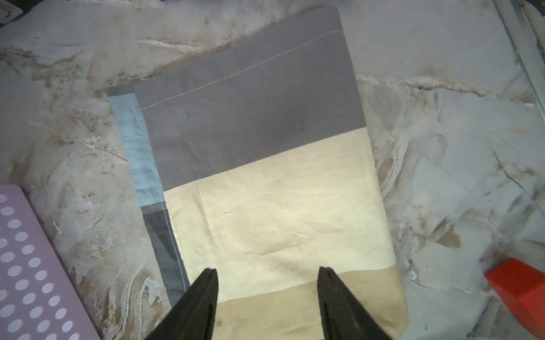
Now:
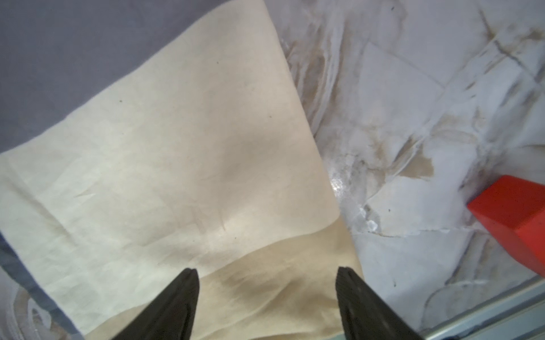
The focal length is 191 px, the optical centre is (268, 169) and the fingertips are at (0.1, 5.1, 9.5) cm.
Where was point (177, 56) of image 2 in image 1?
[315, 149]
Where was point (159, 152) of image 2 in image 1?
[285, 197]
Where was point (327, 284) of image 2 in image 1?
[383, 309]
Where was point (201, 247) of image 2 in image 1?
[299, 264]
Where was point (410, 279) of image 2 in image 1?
[438, 326]
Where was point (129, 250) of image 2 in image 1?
[250, 255]
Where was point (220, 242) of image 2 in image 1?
[312, 263]
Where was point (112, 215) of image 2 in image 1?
[242, 229]
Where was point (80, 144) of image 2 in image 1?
[240, 183]
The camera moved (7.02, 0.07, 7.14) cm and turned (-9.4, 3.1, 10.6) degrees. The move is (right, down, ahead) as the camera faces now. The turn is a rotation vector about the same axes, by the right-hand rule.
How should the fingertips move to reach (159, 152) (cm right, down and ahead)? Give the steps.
In image 1: (285, 197)
Lens distortion: small
Without the rotation = (285, 197) rotated by (9.4, -3.1, -10.6) degrees = (276, 163)
Shift in x = 276 - 159 = 117 px
Pixels from centre = 276 - 268 = 8 px
Depth = (focal length × move right - pixels from centre × move ahead) / shift = (191 × 7.02 - 8 × 7.14) / 117 = (1340.82 - 57.12) / 117 = 1283.7 / 117 = 11.0 cm
Right of the camera = (x - centre x) × depth / focal length = (159 - 268) × 11.0 / 191 = -6.3 cm
Down from the camera = (y - centre y) × depth / focal length = (152 - 169) × 11.0 / 191 = -1.0 cm
Offset = (right, down, depth) - fingertips = (-6.3, -1.0, 11.0) - (0.1, 5.1, 9.5) = (-6.4, -6.1, 1.5) cm
Would the fingertips close on that exact spot? no
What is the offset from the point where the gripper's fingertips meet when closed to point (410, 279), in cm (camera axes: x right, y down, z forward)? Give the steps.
In image 1: (438, 326)
Lens distortion: small, but non-square pixels can throw off triangulation
Depth by eye ≈ 14.3 cm
Right of the camera ≈ 10.6 cm
Down from the camera ≈ 7.7 cm
Offset = (right, down, depth) - fingertips = (10.6, 7.7, 14.3) - (0.1, 5.1, 9.5) = (10.5, 2.6, 4.8) cm
Would the fingertips close on that exact spot? no
